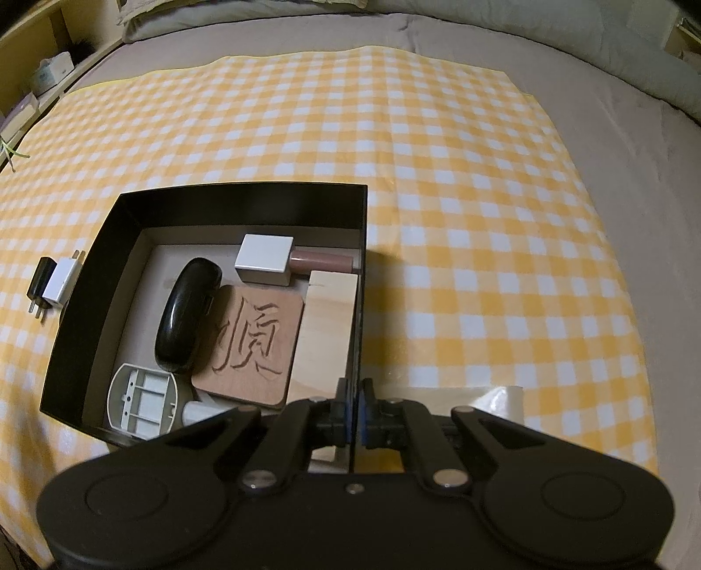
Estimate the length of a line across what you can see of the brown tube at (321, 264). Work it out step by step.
Physical size ≈ 4.7 cm
Edge pixels: (289, 260), (352, 268)
Apparent size = sqrt((352 - 289)^2 + (268 - 260)^2) = 64 px
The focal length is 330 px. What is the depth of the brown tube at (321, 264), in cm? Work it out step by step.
Distance = focal length * physical size / apparent size = 330 * 4.7 / 64 = 24.2 cm
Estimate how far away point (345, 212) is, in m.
0.226
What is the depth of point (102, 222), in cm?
28.0
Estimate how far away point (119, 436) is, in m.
0.160
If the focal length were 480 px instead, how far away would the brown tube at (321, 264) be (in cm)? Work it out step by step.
Distance = focal length * physical size / apparent size = 480 * 4.7 / 64 = 35.2 cm
